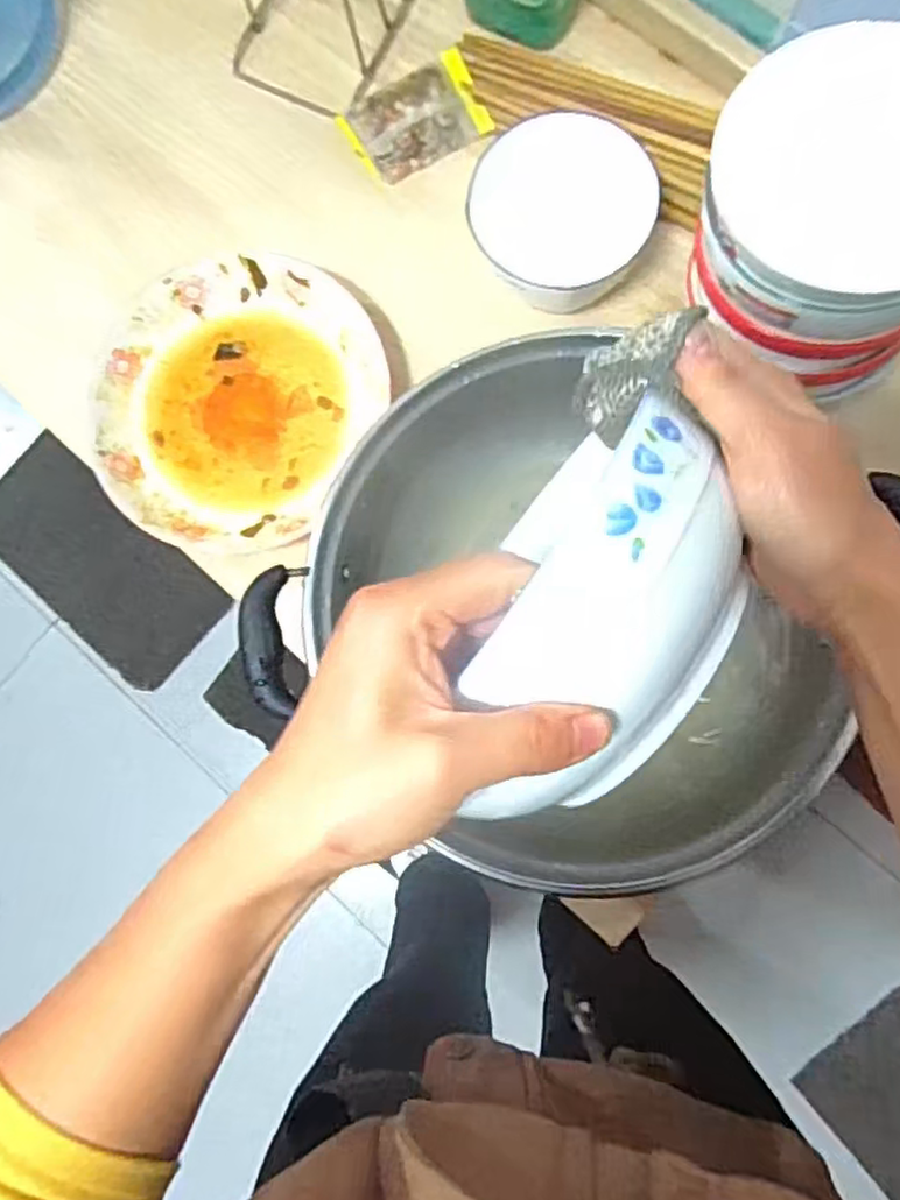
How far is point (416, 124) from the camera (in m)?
0.544
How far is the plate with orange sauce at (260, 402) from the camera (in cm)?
52.8
